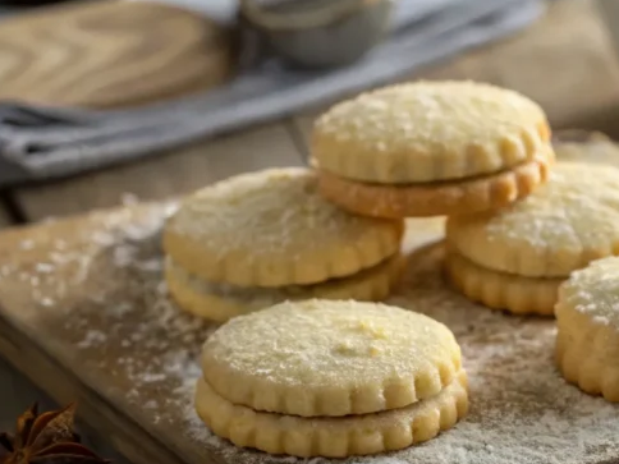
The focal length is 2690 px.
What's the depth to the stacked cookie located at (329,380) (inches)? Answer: 23.6 inches.
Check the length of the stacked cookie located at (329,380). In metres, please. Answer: 0.060 metres.
